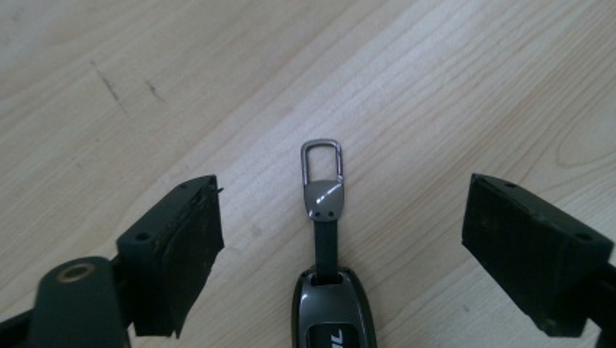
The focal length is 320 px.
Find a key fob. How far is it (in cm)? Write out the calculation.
Position in the image: (331, 324)
Edges: (292, 308), (369, 308)
Size in pixels = 369 - 292 = 77 px
Actual size ≈ 3.8 cm
Distance = focal length × actual size / size in pixels = 320 × 3.8 / 77 = 15.8 cm
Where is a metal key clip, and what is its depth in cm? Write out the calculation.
Position in the image: (324, 192)
Edges: (320, 139), (326, 220)
Size in pixels = √((326 - 320)² + (220 - 139)²) = 81 px
Actual size ≈ 4.3 cm
Distance = focal length × actual size / size in pixels = 320 × 4.3 / 81 = 17.0 cm
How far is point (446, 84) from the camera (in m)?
0.165
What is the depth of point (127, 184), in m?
0.182
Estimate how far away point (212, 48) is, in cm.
17.8
